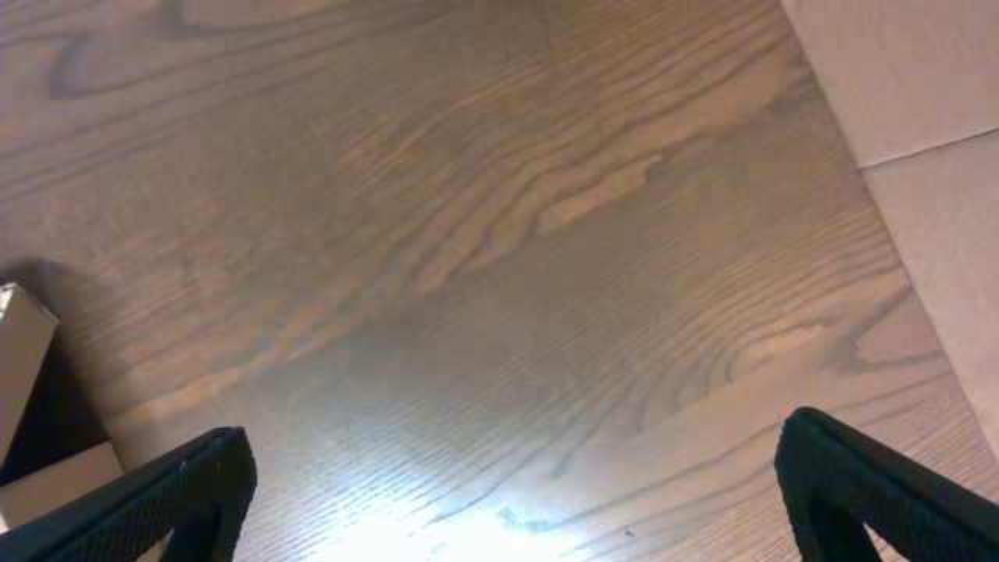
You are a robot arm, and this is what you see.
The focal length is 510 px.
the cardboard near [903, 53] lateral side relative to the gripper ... right
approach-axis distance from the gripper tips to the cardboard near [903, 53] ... 33.2 cm
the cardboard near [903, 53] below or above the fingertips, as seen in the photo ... above
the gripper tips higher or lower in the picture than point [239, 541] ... higher
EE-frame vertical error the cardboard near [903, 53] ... up by 6.9 cm
